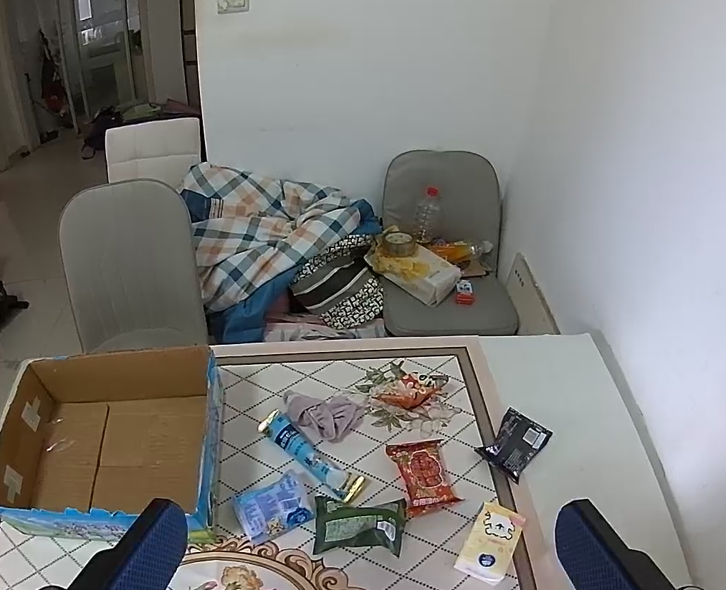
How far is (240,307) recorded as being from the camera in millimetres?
1171

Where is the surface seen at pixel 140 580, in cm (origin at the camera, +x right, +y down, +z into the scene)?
(-5.0, 6.0, 7.2)

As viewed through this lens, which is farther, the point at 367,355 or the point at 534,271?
the point at 534,271

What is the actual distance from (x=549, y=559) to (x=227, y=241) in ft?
3.52

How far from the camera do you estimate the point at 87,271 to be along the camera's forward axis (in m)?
0.99

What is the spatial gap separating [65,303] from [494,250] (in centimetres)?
194.0

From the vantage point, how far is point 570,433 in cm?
63.9

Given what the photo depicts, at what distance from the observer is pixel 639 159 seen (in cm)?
71.3

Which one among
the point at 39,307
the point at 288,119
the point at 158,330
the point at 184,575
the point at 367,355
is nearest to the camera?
the point at 184,575

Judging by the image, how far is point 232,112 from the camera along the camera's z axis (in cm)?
121.4

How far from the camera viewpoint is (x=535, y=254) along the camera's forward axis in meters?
1.19

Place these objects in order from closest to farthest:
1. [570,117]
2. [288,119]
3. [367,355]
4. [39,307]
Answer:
[367,355] → [570,117] → [288,119] → [39,307]

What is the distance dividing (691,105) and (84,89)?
188.43 inches

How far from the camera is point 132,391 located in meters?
0.61

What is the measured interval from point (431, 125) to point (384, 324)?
62.3 centimetres

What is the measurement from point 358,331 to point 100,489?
2.881 ft

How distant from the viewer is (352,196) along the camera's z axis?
141.1 cm

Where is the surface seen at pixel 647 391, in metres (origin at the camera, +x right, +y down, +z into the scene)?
(0.524, 0.154, 0.677)

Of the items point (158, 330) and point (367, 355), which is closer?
point (367, 355)

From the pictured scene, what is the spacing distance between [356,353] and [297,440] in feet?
0.67

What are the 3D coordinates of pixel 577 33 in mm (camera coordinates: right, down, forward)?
(522, -691, 881)

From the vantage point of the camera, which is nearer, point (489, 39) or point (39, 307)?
point (489, 39)

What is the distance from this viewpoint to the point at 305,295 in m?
1.25
